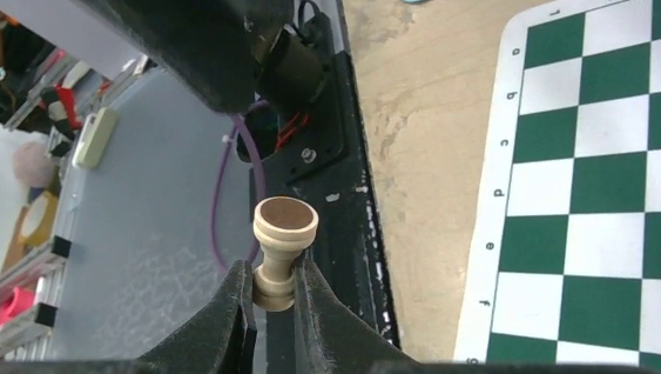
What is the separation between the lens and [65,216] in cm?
78.9

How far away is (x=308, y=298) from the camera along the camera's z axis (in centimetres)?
10.9

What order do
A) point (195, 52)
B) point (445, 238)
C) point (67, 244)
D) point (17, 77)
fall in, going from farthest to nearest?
point (17, 77) > point (67, 244) > point (445, 238) > point (195, 52)

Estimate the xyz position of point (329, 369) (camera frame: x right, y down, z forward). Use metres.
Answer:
(0.000, 0.025, 0.069)

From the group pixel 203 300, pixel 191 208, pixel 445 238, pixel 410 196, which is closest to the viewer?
pixel 445 238

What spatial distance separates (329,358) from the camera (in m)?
0.08

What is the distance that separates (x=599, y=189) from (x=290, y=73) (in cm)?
27.1

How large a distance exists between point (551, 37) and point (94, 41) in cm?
84.2

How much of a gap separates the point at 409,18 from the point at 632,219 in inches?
10.68

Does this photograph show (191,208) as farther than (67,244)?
No

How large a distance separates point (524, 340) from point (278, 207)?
8.42 inches

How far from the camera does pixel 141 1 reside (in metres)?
0.16

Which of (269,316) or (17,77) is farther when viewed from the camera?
(17,77)

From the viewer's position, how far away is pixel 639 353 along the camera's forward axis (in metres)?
0.26

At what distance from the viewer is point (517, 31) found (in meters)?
0.39

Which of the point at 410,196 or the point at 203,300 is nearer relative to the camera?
the point at 410,196

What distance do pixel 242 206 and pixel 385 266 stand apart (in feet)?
0.60

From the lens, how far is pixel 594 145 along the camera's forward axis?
0.32m

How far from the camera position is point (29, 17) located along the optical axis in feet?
2.87

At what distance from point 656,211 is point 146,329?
45.1 cm

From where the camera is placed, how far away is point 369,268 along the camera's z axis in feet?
1.24

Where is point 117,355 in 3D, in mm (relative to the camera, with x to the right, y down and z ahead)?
(-231, 183, 524)

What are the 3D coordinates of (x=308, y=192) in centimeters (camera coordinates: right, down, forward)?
(-2.1, 0.5, 45.5)
